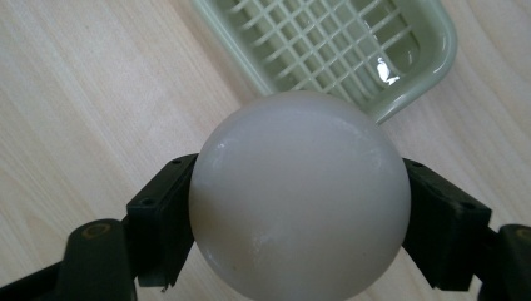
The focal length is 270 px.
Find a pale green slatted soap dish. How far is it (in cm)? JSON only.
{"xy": [362, 50], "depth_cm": 13.7}
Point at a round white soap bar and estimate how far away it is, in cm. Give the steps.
Location: (299, 188)
Endpoints: (190, 196), (408, 196)
Size in the image = 408 - 190 = 218 px
Real size: about 6.1 cm
Distance from the camera = focal length * real size / size in the image = 270 * 6.1 / 218 = 7.6 cm
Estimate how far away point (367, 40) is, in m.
0.135
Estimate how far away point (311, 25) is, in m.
0.140
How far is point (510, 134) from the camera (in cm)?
15.1
